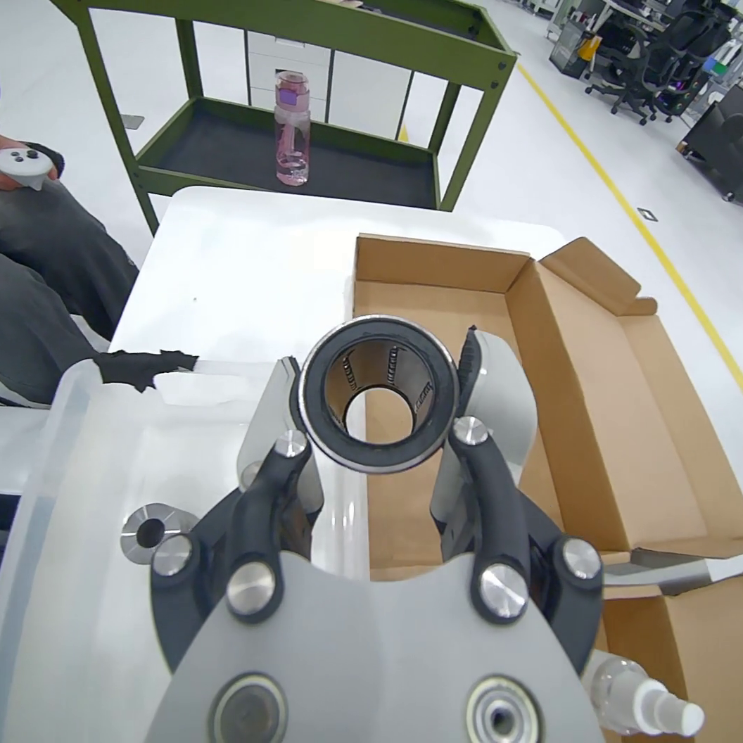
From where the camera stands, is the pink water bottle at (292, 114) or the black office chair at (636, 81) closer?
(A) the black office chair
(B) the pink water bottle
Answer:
B
